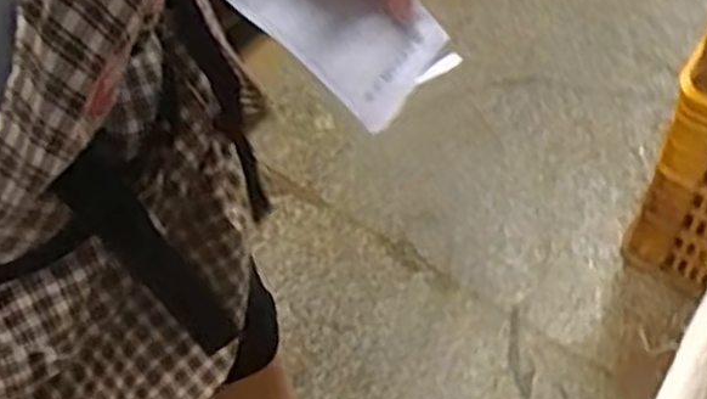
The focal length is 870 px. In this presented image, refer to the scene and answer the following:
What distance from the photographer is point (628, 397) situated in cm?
124.5

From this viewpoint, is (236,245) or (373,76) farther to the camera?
(236,245)

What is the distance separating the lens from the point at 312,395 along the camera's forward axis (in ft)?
4.19

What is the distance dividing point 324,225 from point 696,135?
2.015 ft

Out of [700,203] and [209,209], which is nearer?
[209,209]

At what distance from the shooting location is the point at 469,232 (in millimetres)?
1412

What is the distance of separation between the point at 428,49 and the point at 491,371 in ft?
2.69

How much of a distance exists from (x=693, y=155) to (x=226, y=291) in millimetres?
696

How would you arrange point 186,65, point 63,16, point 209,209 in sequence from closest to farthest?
point 63,16 < point 186,65 < point 209,209

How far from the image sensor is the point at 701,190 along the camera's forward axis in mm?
1149

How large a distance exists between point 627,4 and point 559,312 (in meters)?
0.70

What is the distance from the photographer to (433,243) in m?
1.39

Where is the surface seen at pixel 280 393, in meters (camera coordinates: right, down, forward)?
(-0.085, 0.227, 1.045)

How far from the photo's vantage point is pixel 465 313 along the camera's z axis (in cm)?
132.7

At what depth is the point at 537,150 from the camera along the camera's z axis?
150.4 centimetres

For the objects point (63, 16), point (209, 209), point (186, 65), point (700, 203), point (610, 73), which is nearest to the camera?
point (63, 16)

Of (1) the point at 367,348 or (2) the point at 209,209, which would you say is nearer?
(2) the point at 209,209

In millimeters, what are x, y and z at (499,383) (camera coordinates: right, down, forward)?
(213, 266, 1263)

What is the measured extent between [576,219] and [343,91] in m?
0.99

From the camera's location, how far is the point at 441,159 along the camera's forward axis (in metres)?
1.50

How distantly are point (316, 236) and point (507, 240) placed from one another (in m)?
0.31

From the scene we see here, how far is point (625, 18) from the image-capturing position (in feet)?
5.49

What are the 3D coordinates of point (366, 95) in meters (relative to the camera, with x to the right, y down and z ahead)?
(0.008, -0.063, 0.529)
